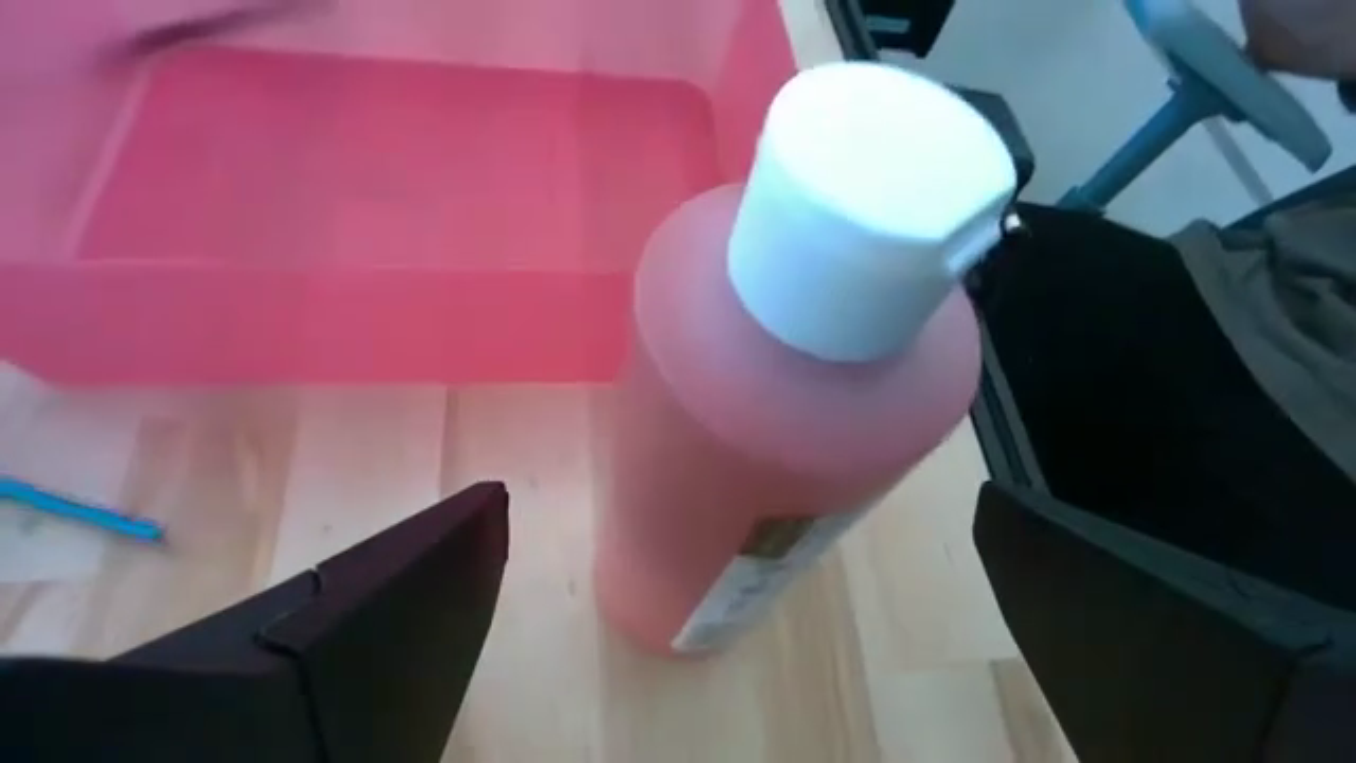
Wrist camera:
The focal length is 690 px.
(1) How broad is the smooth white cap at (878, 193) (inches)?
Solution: about 1.0in
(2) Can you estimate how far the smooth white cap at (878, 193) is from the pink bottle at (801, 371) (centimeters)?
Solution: about 2.4cm
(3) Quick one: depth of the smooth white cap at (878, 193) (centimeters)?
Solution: about 6.8cm
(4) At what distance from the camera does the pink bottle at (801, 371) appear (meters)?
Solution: about 0.085m
